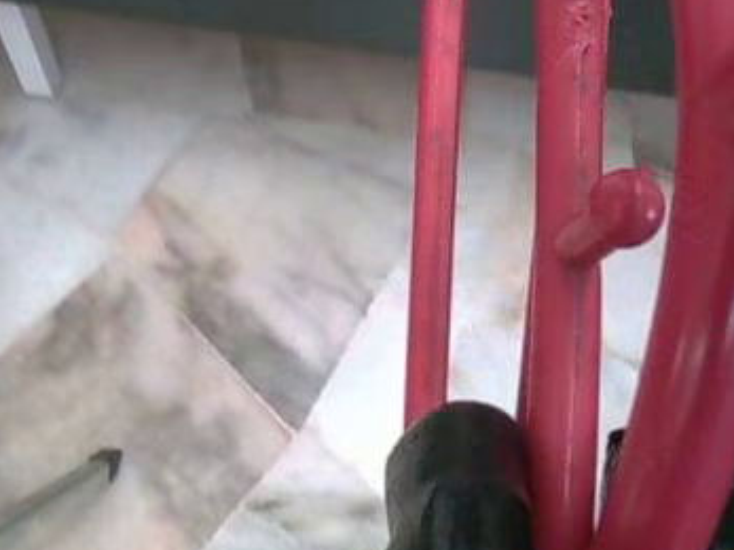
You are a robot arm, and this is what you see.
Estimate how far from the lens pixel (354, 121) is.
Answer:
About 113.8 cm
Depth check: which is nearer the camera, pixel (195, 451) or pixel (89, 204)?
Answer:
Pixel (195, 451)
camera to pixel (195, 500) distance pls
Answer:
About 85.7 cm
Pixel (335, 246) — depth?
Answer:
About 102.7 cm
Estimate, in the real 3D scene, the distance from pixel (195, 500) to pixel (354, 121).
Answer:
About 52.8 cm
Find the real distance, not the image one, between pixel (96, 358) and pixel (335, 246).
Answer:
About 29.1 cm
I need the actual distance from pixel (195, 451) to pixel (318, 396), not the on-screen one.
Answer:
About 13.7 cm
If I'm looking through this camera, how far away is pixel (96, 358)?
Answer:
About 94.3 cm
